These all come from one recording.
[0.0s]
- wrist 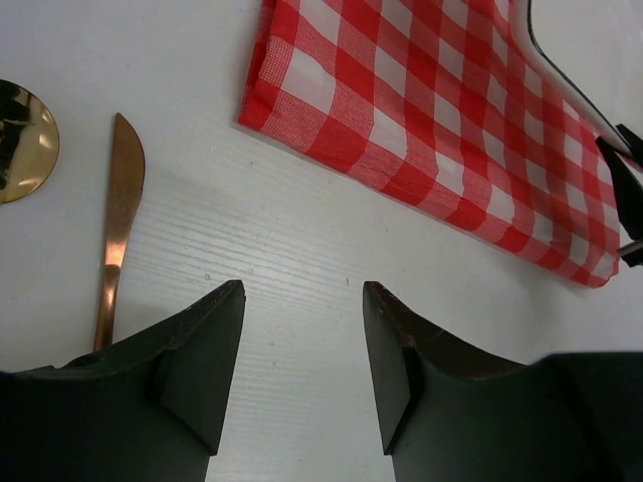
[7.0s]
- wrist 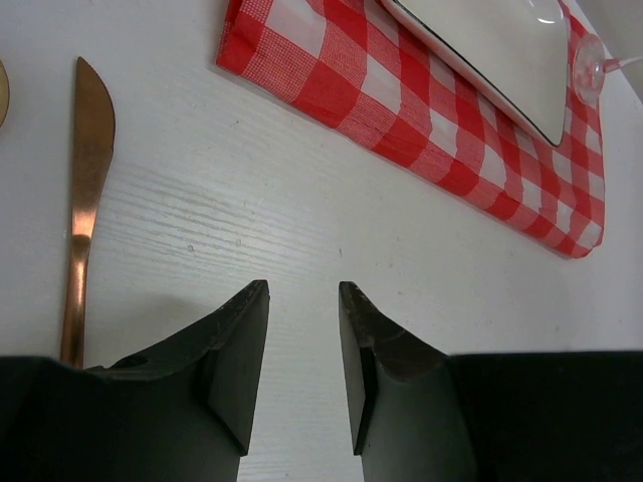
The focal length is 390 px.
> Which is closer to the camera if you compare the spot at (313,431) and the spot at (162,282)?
The spot at (162,282)
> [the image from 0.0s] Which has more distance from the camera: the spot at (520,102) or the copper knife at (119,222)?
The spot at (520,102)
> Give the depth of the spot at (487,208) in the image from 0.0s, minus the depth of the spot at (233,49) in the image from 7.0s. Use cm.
12.4 cm
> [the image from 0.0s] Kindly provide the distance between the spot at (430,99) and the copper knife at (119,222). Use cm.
23.7 cm
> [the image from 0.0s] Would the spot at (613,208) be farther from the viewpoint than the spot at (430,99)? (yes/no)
Yes
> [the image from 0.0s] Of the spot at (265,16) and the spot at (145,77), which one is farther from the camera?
The spot at (265,16)
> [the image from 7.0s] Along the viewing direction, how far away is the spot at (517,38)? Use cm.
34.2 cm
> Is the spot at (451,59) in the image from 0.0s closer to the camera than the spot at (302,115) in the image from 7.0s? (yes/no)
No
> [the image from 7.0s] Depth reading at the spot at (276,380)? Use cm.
20.3 cm
